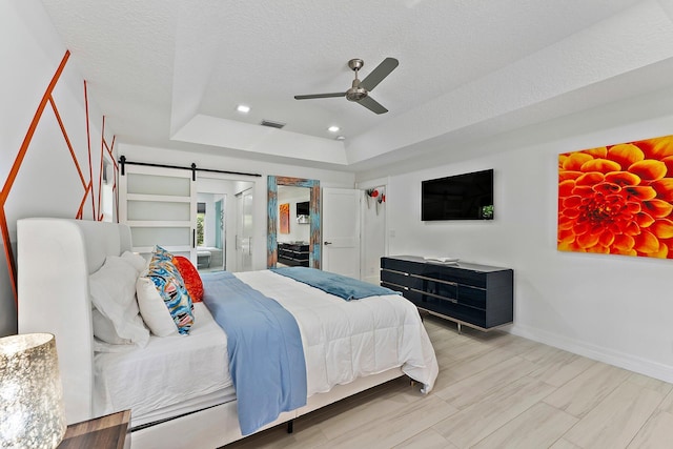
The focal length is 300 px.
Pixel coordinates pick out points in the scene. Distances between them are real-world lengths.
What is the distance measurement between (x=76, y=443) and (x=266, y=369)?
2.70ft

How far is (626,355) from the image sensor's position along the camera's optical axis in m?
2.64

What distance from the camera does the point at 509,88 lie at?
2.82 m

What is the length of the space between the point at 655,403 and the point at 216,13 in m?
4.07

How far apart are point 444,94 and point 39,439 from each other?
383cm

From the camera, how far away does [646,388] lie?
231 centimetres

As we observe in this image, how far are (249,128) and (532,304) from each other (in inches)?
169

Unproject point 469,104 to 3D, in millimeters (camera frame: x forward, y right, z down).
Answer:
(3182, 1415, -1275)

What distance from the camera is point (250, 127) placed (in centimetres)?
443

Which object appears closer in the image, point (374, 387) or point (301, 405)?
point (301, 405)

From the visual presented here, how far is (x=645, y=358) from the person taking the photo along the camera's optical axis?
2.54 meters

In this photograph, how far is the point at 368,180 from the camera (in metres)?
5.97

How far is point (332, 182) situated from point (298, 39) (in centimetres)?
368

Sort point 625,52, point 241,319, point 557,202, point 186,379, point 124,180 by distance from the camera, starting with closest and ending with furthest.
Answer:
point 186,379 → point 241,319 → point 625,52 → point 557,202 → point 124,180

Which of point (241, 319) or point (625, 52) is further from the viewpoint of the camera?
point (625, 52)

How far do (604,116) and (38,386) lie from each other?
13.4ft

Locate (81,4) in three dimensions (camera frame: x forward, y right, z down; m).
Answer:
(1.55, -1.32, -1.14)

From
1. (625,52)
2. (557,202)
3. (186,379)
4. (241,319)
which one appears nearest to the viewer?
(186,379)

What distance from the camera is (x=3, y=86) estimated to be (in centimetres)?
125

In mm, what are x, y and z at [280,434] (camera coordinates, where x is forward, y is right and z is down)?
(1838, -346, 1292)

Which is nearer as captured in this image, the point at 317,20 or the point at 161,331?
the point at 161,331

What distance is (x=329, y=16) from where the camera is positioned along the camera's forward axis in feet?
6.95

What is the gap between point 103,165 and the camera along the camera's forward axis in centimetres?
313
